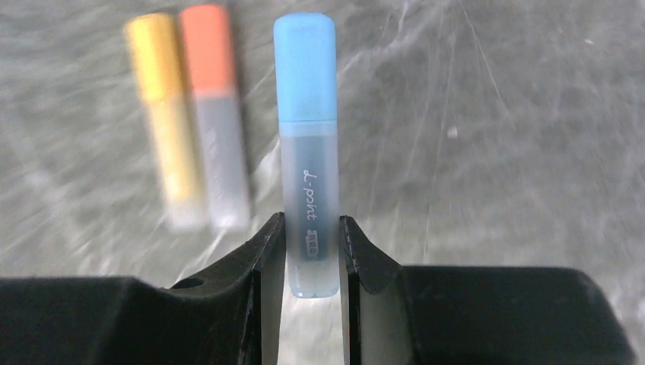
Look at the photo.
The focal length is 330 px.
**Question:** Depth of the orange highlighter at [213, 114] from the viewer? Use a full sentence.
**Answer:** The orange highlighter at [213, 114] sits 17.2 centimeters from the camera.

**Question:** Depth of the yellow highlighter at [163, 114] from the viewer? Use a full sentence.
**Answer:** The yellow highlighter at [163, 114] sits 17.6 centimeters from the camera.

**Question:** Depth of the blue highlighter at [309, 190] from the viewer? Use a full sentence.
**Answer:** The blue highlighter at [309, 190] sits 12.8 centimeters from the camera.

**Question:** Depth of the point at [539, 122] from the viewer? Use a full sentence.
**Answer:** The point at [539, 122] sits 16.8 centimeters from the camera.

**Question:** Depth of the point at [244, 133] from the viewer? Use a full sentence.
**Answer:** The point at [244, 133] sits 18.7 centimeters from the camera.

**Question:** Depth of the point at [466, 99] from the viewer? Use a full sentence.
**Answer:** The point at [466, 99] sits 17.0 centimeters from the camera.

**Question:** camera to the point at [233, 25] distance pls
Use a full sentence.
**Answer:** The z-distance from the camera to the point at [233, 25] is 17.9 centimeters.

